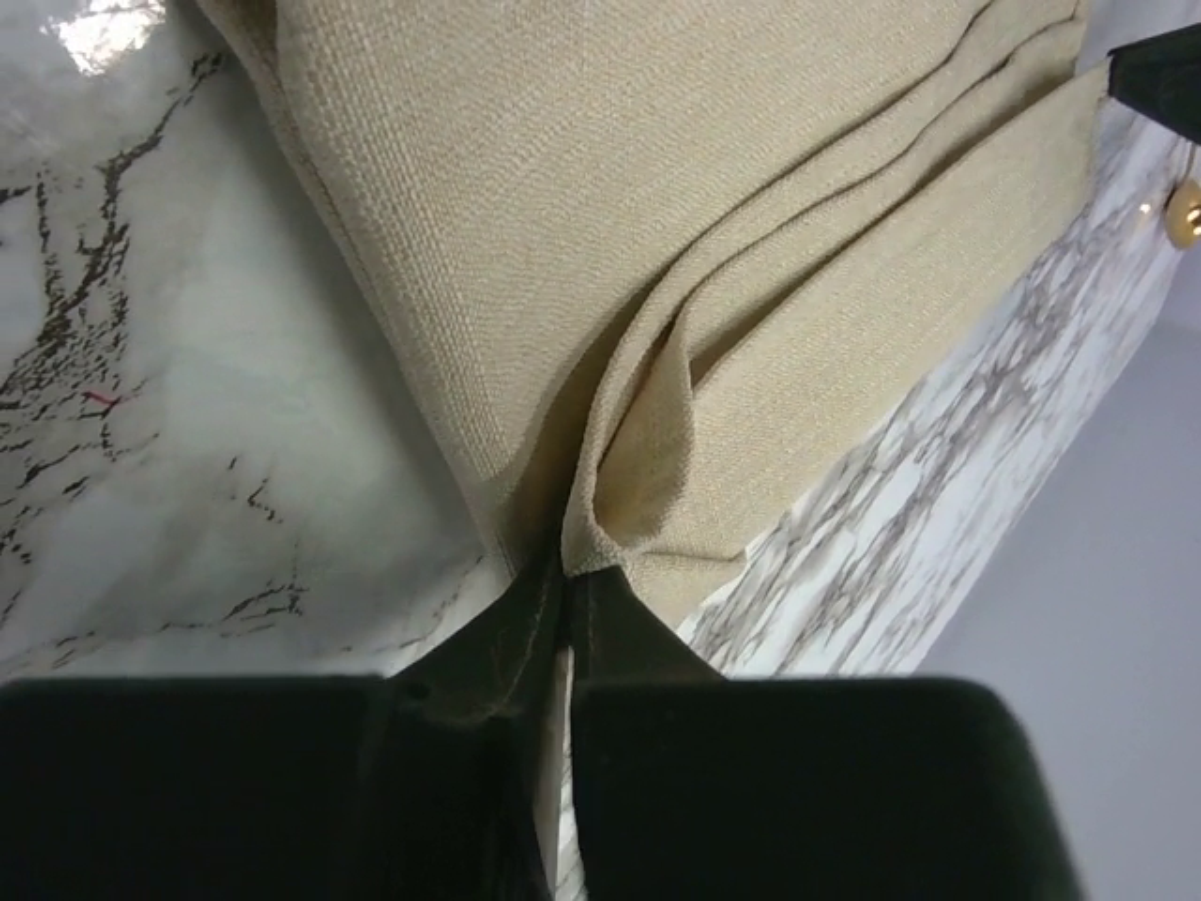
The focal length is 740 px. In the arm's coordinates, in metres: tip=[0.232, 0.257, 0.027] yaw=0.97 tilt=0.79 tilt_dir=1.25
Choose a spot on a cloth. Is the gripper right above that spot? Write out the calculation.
Cloth: at (661, 243)
Going straight down, the gripper lands at: (529, 516)
Offset right in the image ≈ 0.031 m
Offset up in the image ≈ 0.054 m
Image right, in the arm's axes = (cos(yaw), sin(yaw)) = (cos(0.97), sin(0.97)) = (0.565, 0.825)
Image up, in the arm's axes = (-sin(yaw), cos(yaw)) = (-0.825, 0.565)
Move = offset right × image right + offset up × image up = 0.031 × (0.565, 0.825) + 0.054 × (-0.825, 0.565) = (-0.027, 0.056) m
New position = tip + move = (0.232, 0.257) + (-0.027, 0.056) = (0.205, 0.313) m
Distance to move = √((-0.027)² + 0.056²) = 0.062 m
Lined up (within 0.02 m)? 0.062 ≥ 0.02, so no
